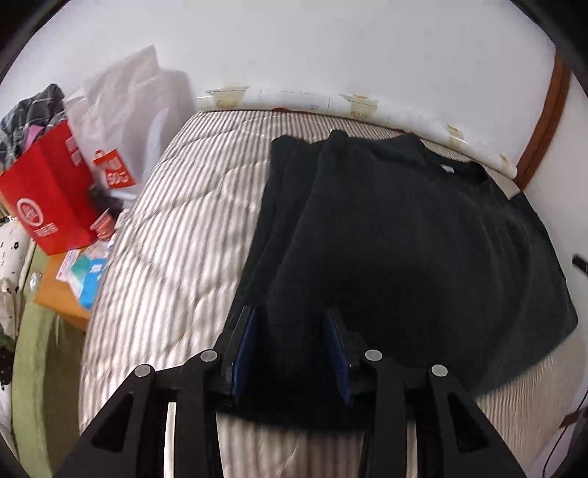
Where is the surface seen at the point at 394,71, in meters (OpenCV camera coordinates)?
(0.196, -0.334, 0.286)

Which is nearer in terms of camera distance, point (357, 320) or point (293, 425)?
point (293, 425)

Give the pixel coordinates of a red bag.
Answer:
[48,206]

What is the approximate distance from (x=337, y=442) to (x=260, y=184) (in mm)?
239

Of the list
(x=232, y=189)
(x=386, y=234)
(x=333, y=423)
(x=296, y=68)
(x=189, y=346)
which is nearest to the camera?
(x=333, y=423)

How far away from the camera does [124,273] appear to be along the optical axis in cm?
15.5

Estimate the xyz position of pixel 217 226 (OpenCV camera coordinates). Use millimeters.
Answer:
(-63, -22, 193)

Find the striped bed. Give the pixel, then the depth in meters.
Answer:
(176, 228), 0.188 meters

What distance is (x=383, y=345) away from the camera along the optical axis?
0.439 ft

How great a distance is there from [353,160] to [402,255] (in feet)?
0.40

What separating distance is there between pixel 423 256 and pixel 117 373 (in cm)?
25.8

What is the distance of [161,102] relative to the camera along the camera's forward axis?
0.30m

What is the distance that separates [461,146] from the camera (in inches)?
14.73

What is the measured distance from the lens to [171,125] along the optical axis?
343 millimetres

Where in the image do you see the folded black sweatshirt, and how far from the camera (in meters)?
(404,239), 0.178 meters

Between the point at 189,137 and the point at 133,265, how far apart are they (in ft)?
0.74

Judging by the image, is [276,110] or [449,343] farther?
[276,110]

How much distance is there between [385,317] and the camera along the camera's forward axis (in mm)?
143

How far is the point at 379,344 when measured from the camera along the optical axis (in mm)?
134

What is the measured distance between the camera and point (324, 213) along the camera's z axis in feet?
0.57
